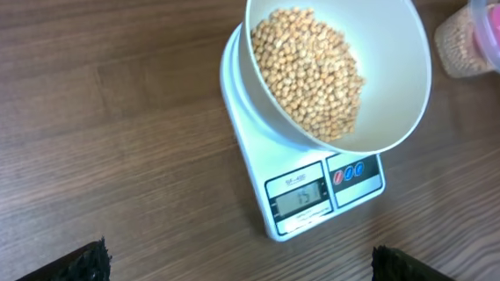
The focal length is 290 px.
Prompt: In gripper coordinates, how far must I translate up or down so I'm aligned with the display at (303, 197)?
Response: 3.3 inches down

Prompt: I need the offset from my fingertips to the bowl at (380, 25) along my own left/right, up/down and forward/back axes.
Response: 4.8 inches right, 2.7 inches up and 8.6 inches forward

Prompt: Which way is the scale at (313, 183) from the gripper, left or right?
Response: Right

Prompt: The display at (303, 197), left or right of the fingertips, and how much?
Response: 2.1 inches right

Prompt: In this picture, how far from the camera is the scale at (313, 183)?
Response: 11.1 inches

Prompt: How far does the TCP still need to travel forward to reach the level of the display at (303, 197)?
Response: 6.4 inches

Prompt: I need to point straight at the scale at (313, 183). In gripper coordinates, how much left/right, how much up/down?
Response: 2.5 inches right and 2.9 inches down

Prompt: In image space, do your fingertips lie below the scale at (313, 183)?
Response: Yes

